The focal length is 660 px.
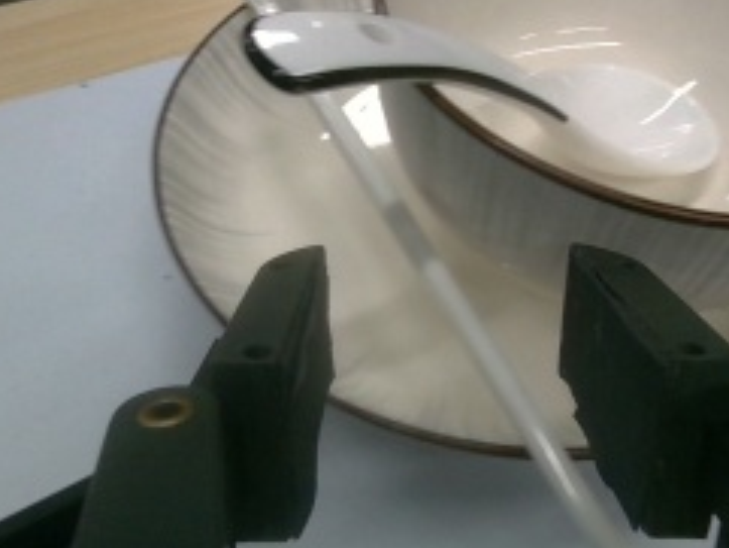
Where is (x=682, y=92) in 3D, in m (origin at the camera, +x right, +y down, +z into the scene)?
(0.084, -0.048, 0.169)

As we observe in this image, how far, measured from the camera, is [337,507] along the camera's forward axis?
0.144 metres

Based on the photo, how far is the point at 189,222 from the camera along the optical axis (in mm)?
158

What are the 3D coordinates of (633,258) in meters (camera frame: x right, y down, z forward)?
(0.040, -0.002, 0.097)

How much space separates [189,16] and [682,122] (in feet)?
0.702

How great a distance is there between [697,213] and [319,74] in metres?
0.060

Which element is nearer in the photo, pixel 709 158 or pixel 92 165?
pixel 709 158

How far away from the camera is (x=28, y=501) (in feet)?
0.479

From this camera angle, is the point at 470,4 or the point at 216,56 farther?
the point at 216,56

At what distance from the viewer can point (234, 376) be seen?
0.246 feet

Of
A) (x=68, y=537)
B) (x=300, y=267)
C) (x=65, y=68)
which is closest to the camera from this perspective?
(x=68, y=537)

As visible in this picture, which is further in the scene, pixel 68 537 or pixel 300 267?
pixel 300 267

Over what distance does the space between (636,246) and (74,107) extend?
19.0 centimetres

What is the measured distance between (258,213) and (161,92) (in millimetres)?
74

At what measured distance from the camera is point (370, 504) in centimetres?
14.4

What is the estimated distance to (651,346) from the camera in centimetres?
7.3

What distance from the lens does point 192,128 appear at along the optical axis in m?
0.178

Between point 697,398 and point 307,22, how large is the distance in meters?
0.075

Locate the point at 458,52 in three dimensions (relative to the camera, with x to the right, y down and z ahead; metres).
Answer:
(0.016, -0.038, 0.113)

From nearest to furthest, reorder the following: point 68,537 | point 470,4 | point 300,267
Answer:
point 68,537 < point 300,267 < point 470,4

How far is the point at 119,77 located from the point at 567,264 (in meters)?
0.182

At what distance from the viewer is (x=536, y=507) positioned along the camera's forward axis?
0.469 feet

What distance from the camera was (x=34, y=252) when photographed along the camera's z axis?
185mm
